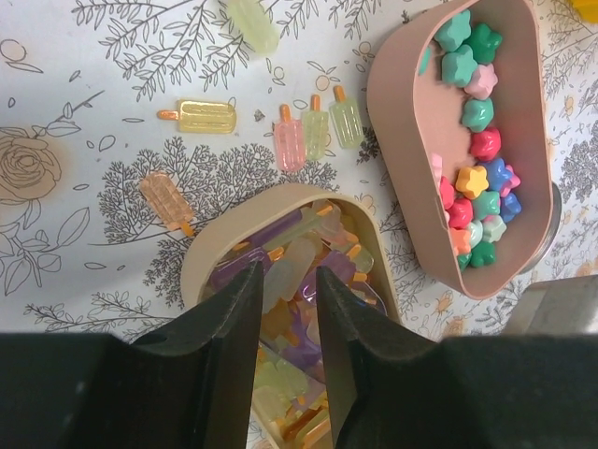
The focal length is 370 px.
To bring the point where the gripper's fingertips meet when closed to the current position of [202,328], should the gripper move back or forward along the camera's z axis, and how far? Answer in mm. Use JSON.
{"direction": "back", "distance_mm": 68}

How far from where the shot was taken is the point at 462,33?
0.210m

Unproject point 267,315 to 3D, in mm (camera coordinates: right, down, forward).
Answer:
(-12, 44, 184)

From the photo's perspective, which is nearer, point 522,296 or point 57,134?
point 522,296

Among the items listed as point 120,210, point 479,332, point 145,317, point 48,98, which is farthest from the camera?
point 479,332

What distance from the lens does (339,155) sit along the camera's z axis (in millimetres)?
217

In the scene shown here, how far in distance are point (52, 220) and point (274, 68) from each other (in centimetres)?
12.4

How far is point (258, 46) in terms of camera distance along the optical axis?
0.177 meters

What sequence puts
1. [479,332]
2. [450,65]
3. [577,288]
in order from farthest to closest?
[479,332] → [450,65] → [577,288]

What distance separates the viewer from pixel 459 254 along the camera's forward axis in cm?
26.7

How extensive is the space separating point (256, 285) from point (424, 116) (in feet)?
0.563

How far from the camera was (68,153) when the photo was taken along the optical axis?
0.499 ft

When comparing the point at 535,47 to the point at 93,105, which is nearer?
the point at 93,105

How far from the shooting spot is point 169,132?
0.553 feet

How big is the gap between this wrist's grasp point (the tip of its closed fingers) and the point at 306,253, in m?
0.036

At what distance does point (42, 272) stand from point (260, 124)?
4.79 inches

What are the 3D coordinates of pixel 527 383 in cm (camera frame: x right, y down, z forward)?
(2.0, 1.3, 3.1)

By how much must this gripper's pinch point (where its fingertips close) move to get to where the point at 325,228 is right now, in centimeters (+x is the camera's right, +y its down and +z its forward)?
(1.8, -1.8, 3.7)

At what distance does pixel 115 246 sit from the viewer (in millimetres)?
171

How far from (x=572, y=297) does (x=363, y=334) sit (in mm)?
53

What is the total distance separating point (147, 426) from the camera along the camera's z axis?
0.042 metres

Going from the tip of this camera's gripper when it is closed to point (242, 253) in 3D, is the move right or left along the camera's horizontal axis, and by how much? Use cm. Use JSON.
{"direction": "left", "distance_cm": 2.1}

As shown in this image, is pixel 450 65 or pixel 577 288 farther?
pixel 450 65

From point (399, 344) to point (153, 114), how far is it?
144 mm

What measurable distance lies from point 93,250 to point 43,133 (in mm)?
54

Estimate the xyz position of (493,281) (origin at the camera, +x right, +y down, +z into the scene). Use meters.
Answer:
(0.148, 0.039, 0.266)

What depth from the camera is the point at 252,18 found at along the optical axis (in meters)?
0.172
